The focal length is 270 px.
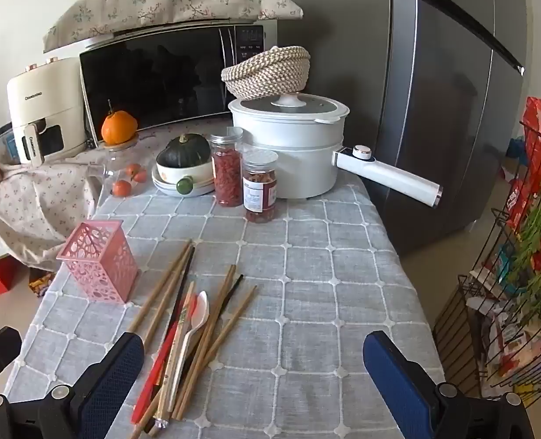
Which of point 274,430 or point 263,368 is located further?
point 263,368

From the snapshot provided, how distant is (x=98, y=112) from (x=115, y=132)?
12.5 cm

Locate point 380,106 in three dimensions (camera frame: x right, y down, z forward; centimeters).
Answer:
(25.0, -26.5, 54.3)

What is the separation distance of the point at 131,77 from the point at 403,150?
2.072 feet

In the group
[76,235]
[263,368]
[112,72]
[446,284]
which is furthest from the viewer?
[446,284]

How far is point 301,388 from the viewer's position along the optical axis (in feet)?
0.805

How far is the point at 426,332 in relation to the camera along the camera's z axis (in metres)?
0.295

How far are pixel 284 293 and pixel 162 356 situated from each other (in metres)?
0.179

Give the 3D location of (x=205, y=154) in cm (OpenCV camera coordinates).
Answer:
(-13.3, -13.7, 54.0)

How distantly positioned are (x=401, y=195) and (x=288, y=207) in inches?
12.57

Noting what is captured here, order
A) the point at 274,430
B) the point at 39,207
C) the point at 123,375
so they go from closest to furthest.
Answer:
the point at 123,375
the point at 274,430
the point at 39,207

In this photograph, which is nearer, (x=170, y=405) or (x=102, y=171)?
(x=170, y=405)

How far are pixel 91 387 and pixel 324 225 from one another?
443 millimetres

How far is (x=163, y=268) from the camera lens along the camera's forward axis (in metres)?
0.385

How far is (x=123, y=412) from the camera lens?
203mm

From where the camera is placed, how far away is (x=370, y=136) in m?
0.600

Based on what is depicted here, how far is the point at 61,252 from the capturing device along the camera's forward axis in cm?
27.0

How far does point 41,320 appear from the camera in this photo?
28.2cm

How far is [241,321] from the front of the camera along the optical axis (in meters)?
0.317

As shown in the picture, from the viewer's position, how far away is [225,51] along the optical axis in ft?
1.821

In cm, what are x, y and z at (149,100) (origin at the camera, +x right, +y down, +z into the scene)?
(-28.0, -29.6, 56.0)

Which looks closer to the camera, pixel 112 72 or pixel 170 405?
pixel 170 405

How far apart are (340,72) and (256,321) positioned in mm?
632
